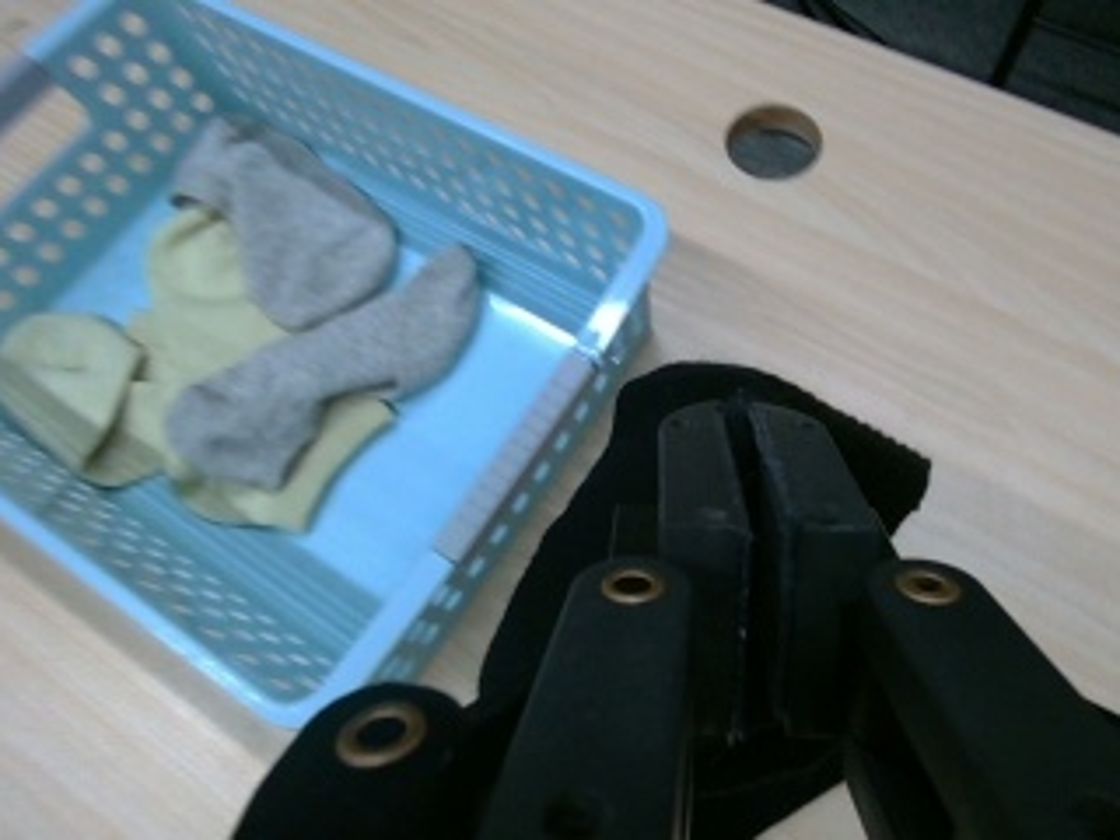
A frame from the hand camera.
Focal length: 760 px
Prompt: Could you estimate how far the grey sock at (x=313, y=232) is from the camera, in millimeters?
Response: 371 millimeters

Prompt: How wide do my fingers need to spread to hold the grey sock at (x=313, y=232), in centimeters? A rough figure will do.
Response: 6 centimeters

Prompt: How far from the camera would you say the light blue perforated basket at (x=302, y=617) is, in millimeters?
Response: 311 millimeters

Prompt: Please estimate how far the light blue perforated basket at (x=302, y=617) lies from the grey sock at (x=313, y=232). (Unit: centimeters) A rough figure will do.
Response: 18 centimeters

